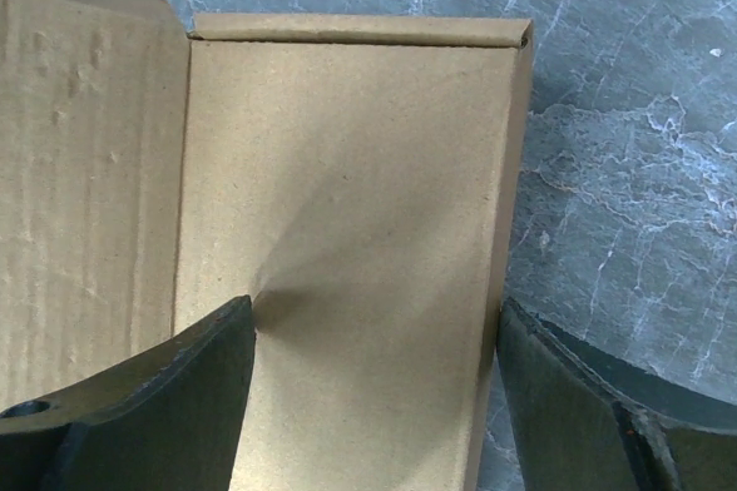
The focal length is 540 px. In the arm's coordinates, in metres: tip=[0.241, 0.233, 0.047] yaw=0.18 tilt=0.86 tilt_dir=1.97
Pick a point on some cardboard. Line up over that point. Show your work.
Cardboard: at (334, 213)
Where the gripper would land: (375, 306)
Error right in the image ≈ -0.008 m
Error up in the image ≈ 0.026 m
Image right, in the arm's axes = (cos(yaw), sin(yaw)) = (cos(0.18), sin(0.18)) = (0.984, 0.179)
Image up, in the arm's axes = (-sin(yaw), cos(yaw)) = (-0.179, 0.984)
Move = error right × image right + error up × image up = -0.008 × (0.984, 0.179) + 0.026 × (-0.179, 0.984) = (-0.013, 0.024) m
New position = tip + move = (0.241, 0.233) + (-0.013, 0.024) = (0.228, 0.257) m
Distance to move = √((-0.013)² + 0.024²) = 0.027 m
Lined up before the move (within 0.02 m)? 0.027 ≥ 0.02, so no
